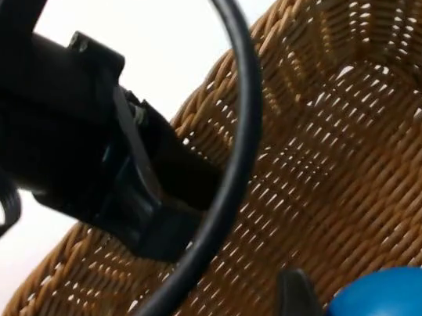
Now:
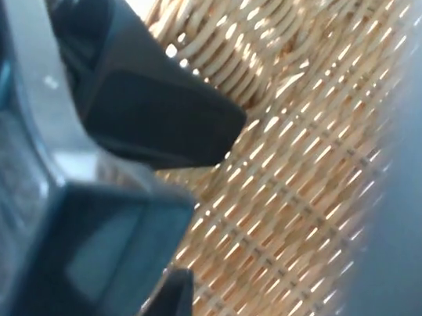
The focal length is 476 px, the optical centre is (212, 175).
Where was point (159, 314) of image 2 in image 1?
on the gripper
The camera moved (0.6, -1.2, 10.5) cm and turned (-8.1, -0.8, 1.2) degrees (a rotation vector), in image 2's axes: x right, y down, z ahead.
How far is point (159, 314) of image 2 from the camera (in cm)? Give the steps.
In image 1: it moves with the camera, so can't triangulate
Estimated depth ~ 9.3 cm
